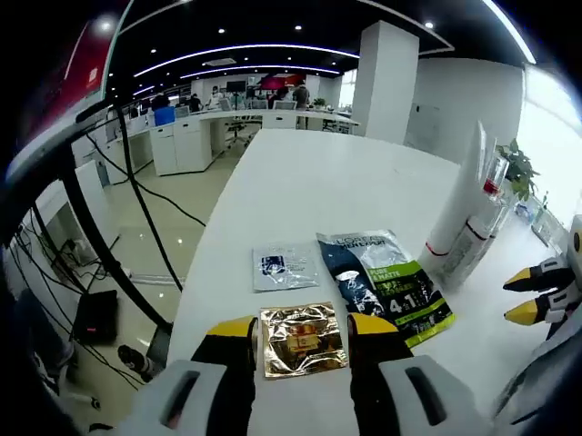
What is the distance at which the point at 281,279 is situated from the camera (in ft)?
0.600

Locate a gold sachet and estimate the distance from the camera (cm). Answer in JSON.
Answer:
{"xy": [302, 339], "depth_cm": 13.6}

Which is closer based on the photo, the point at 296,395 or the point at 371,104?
the point at 296,395

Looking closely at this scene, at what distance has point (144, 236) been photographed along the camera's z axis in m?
1.173

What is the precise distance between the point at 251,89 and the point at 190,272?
4.502 m

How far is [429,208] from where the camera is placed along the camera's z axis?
33.6 centimetres

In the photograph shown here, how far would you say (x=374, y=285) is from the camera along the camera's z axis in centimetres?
17.7

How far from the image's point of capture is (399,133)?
210.7 cm

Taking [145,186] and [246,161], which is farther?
[145,186]

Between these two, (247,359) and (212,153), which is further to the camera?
(212,153)

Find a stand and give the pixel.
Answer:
(88, 222)

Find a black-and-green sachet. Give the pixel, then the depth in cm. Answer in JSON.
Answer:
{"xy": [387, 286], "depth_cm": 17.7}

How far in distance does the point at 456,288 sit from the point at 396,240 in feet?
0.367

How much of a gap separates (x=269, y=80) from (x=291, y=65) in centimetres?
136.7

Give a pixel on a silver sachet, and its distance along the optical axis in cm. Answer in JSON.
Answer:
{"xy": [285, 264], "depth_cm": 19.8}

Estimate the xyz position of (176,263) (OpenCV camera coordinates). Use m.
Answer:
(-0.781, 0.215, 1.031)

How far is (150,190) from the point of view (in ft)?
5.598

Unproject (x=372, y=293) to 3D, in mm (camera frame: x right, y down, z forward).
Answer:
(70, 61, 169)

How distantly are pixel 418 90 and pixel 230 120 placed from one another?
3.152 metres

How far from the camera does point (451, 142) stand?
1.798 meters

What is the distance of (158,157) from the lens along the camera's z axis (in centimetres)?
181.3

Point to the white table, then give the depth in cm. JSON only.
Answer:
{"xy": [346, 181], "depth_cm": 38.5}
